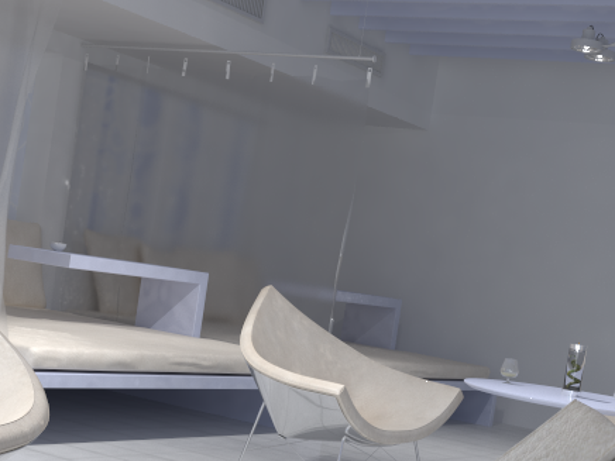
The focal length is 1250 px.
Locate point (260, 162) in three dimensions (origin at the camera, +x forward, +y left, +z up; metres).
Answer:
(6.85, 0.25, 0.36)

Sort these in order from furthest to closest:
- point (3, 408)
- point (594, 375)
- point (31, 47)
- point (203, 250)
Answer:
point (594, 375) → point (203, 250) → point (31, 47) → point (3, 408)

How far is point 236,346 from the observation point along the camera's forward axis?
6.43m

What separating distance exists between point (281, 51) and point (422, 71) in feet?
5.74

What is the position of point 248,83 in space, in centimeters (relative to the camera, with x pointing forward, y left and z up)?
(692, 31, 79)

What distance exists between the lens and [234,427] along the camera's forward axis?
6.31m

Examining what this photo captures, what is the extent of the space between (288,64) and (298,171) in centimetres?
120

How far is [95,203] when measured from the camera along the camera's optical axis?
24.4 ft

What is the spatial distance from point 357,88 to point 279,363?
2194mm

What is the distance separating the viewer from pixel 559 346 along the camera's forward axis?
8.48 m

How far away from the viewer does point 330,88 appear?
666 cm

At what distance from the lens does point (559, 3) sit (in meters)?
6.77

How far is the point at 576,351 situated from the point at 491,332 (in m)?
4.40

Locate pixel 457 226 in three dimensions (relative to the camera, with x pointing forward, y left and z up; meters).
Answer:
(9.01, -1.08, 0.03)

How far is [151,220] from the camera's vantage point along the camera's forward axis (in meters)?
7.22

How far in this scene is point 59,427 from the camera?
17.9 feet

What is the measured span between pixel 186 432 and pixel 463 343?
3419mm

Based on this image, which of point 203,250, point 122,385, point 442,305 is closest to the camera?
point 122,385

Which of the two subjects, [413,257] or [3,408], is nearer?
[3,408]

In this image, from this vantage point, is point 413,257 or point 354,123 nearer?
point 354,123

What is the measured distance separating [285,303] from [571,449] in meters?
4.15

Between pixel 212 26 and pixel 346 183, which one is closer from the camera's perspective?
pixel 346 183

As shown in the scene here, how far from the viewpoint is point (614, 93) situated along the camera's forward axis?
334 inches
